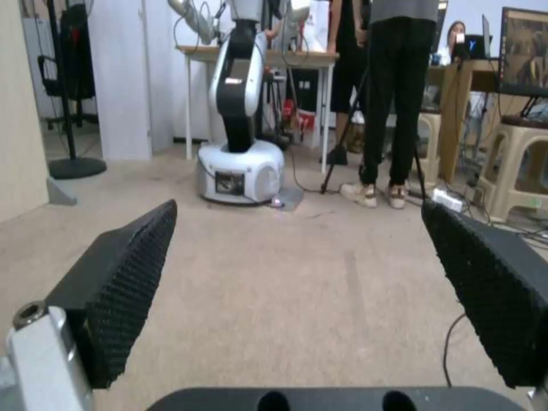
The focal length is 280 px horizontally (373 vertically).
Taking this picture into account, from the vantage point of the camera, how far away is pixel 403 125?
1.57m

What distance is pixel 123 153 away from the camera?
6.993ft

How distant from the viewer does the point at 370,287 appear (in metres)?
1.01

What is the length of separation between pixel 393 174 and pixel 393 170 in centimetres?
1.9

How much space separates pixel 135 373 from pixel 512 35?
1.95 metres

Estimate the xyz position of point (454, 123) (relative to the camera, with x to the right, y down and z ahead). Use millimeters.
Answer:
(1375, -465, 2132)

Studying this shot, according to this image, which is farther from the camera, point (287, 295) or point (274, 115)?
point (274, 115)

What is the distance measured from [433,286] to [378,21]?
1.02 metres

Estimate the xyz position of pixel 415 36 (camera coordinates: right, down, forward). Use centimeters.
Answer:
(70.9, -63.4, 139.9)

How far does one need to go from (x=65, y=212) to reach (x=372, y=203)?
162.2 cm

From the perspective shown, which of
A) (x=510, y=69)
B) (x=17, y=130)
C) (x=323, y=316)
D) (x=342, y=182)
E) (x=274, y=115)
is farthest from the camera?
(x=274, y=115)

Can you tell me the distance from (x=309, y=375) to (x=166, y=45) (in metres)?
2.37

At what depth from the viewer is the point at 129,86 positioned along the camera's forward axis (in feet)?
6.55

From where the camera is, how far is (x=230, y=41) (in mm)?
1555

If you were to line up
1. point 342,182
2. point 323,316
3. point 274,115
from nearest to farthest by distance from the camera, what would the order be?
point 323,316, point 342,182, point 274,115

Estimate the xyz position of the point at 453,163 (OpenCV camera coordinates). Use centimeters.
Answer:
(139.4, -23.8, 217.0)

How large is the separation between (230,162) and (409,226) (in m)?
0.98

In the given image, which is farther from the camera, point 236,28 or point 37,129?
point 236,28

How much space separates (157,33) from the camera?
87.69 inches

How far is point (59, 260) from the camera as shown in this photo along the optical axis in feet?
3.34

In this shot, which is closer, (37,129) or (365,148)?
(37,129)

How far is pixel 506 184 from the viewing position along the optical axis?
1.55 m

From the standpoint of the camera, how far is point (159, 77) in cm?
230.0
